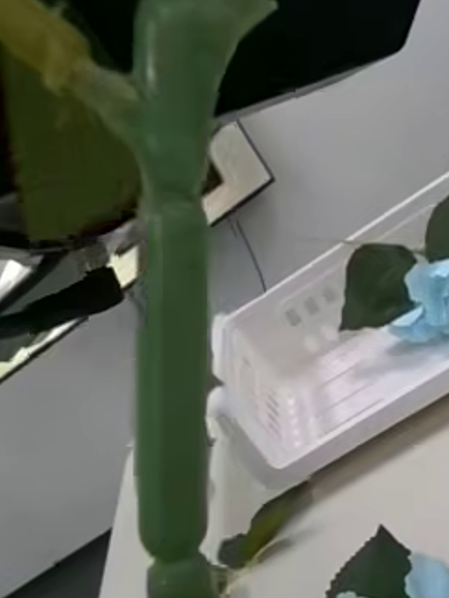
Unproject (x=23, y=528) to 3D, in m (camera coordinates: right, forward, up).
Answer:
(-0.751, 2.707, -0.861)

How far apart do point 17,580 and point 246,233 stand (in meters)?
1.614

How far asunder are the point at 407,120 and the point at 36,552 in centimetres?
205.2

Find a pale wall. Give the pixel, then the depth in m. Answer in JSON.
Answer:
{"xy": [433, 91], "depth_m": 2.269}

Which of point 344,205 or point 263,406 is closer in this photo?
point 263,406

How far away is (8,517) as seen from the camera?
2.689m

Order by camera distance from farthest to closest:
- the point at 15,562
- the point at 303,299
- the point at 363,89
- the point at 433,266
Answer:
1. the point at 15,562
2. the point at 363,89
3. the point at 303,299
4. the point at 433,266

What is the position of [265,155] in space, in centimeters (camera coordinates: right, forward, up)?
(13.1, 232.5, 45.3)

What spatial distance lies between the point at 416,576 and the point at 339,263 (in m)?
0.575

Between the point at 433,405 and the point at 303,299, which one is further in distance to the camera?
the point at 303,299

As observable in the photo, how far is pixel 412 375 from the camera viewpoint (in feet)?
2.286

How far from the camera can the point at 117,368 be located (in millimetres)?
2498

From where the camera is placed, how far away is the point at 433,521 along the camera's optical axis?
20.14 inches

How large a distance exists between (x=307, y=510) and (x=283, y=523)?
25 mm

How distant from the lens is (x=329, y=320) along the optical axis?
857 millimetres

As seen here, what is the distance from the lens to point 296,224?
2.391m

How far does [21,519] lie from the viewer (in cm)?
269.4

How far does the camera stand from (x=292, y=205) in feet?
7.782
